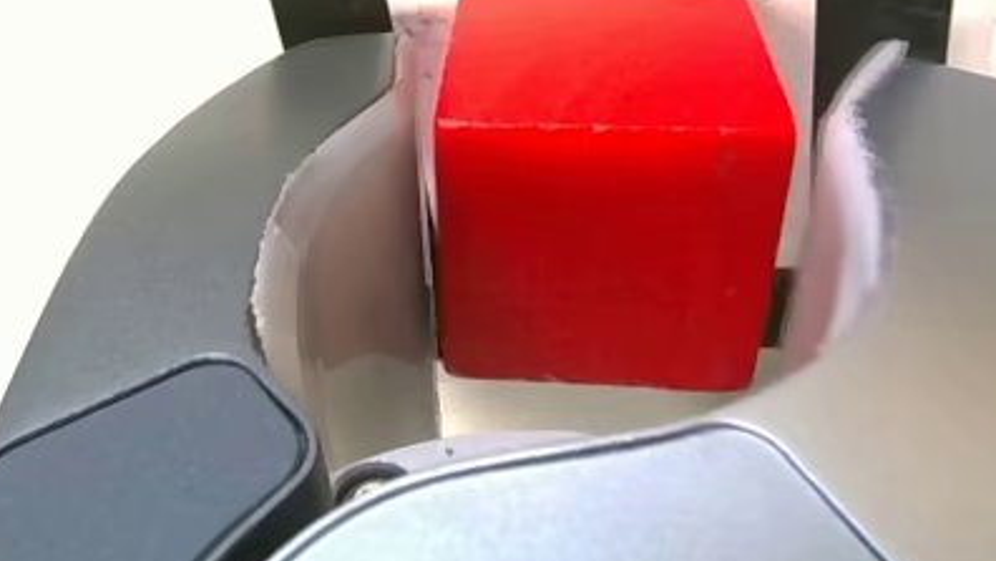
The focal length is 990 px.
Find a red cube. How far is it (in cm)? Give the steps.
Location: (612, 154)
Opposite edges: (436, 187), (785, 187)
Apparent span = 785 - 436 = 349 px
True span ≈ 3.8 cm
Distance = focal length × true span / apparent span = 990 × 3.8 / 349 = 10.8 cm
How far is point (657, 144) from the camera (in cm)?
10.5
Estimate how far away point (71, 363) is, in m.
0.075
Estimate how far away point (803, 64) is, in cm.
14.5
